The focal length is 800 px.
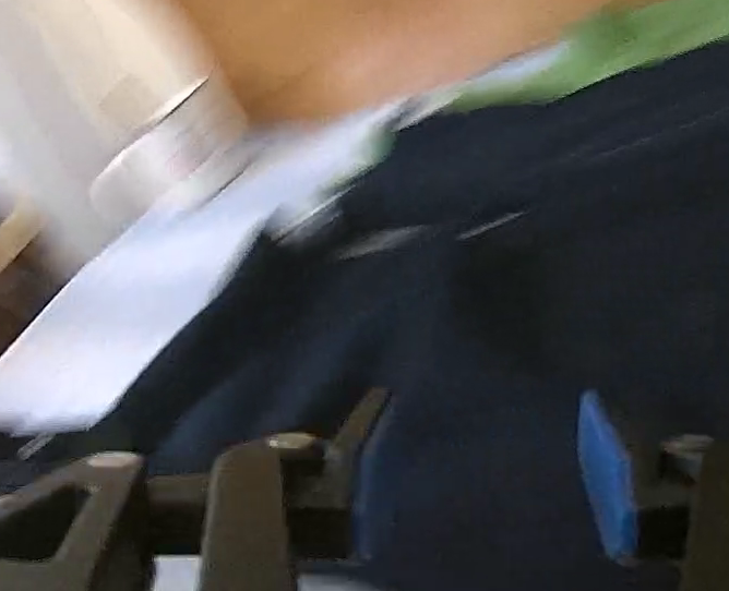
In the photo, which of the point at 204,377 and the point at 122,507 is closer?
the point at 122,507

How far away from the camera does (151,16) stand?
2.411 ft

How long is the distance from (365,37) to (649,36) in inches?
10.41

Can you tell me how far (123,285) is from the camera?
2.169 ft

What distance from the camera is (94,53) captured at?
822 mm

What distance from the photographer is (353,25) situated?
0.620 meters

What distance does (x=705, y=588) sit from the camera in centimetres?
6.2

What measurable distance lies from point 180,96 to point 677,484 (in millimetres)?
771

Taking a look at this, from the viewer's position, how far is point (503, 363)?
25.0 cm

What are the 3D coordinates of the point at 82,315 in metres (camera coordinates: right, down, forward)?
(-0.241, 0.021, 0.662)

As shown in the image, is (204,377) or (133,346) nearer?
(204,377)

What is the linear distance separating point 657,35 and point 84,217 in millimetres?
667

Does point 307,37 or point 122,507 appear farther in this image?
point 307,37

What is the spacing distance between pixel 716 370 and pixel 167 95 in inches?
27.83

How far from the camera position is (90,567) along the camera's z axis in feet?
0.231

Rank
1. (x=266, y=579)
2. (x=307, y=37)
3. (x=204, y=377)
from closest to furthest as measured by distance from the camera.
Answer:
(x=266, y=579), (x=204, y=377), (x=307, y=37)

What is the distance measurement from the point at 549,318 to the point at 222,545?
0.198 m

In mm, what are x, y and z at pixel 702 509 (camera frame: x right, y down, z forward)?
(34, 23, 77)

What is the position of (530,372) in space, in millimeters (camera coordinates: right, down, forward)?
(50, 24, 242)

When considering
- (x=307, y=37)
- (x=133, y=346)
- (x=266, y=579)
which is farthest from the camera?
(x=307, y=37)

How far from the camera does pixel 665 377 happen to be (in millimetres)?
209

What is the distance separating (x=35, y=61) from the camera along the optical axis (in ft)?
2.723

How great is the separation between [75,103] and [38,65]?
0.062m
